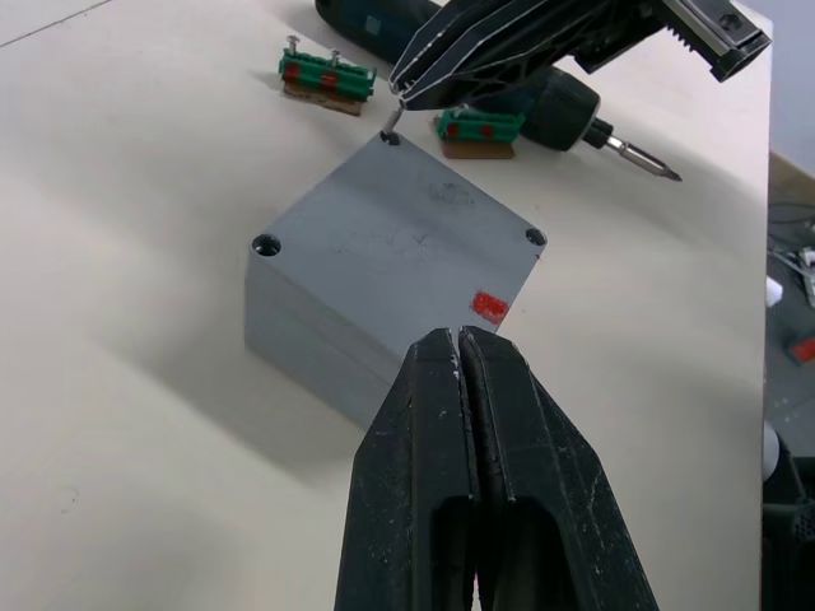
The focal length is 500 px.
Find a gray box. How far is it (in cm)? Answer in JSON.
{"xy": [395, 251], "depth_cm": 15.4}
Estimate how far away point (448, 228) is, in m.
0.167
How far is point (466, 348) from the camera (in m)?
0.084
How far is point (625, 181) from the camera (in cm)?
31.0
